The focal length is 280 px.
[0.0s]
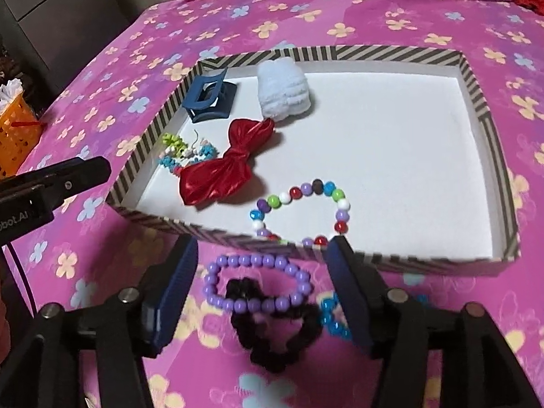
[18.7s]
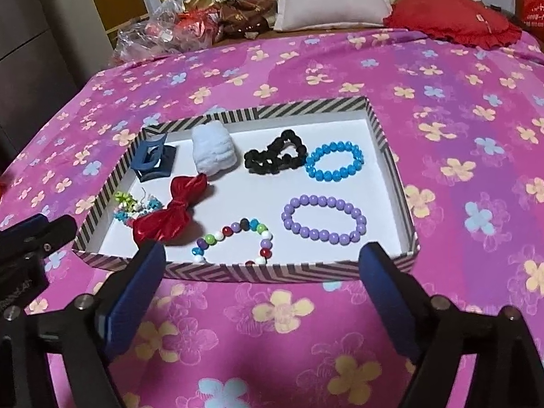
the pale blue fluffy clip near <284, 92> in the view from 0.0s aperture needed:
4.9 centimetres
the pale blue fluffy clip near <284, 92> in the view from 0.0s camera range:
25.1 centimetres
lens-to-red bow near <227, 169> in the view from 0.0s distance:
23.6 centimetres
